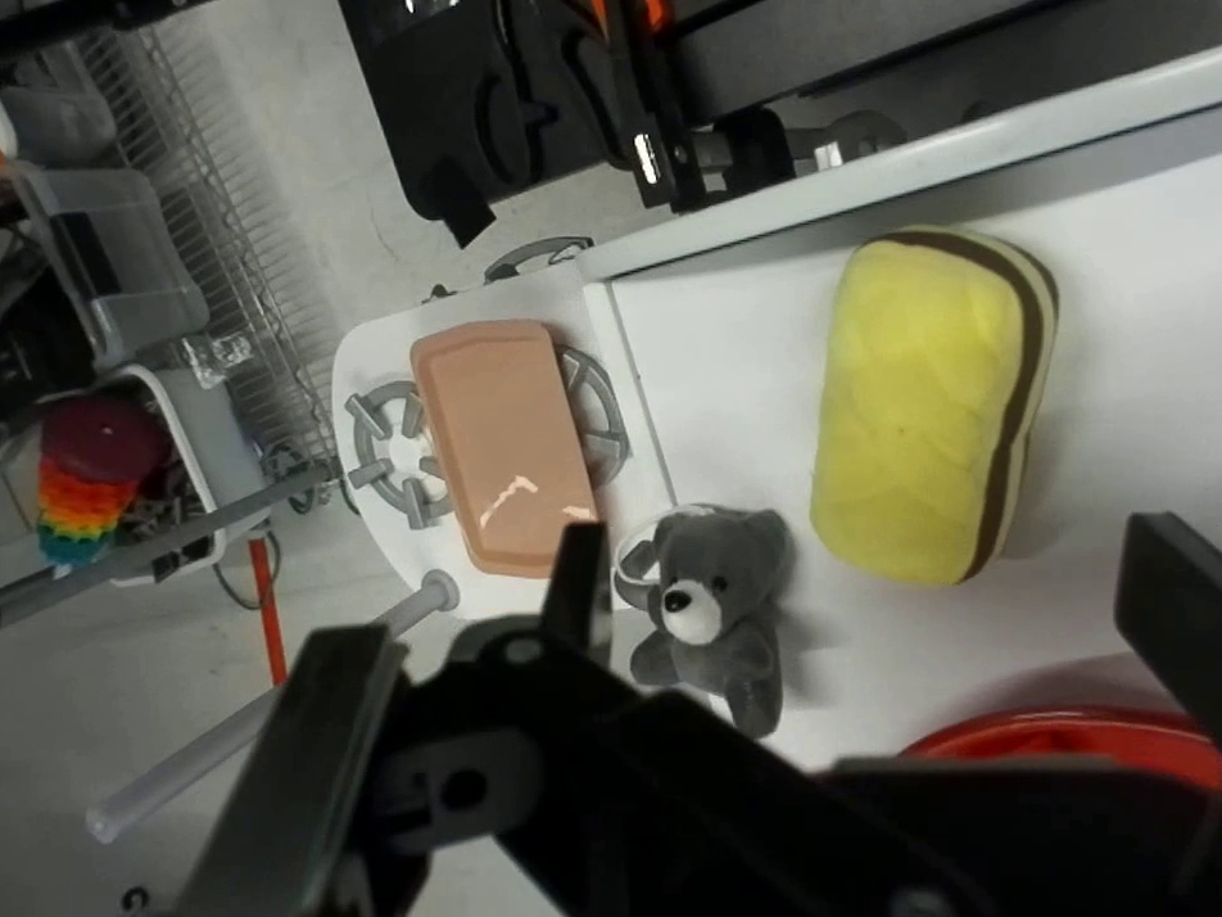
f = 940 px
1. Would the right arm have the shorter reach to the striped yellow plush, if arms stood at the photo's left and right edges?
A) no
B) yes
B) yes
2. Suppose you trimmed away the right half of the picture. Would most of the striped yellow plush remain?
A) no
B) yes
A) no
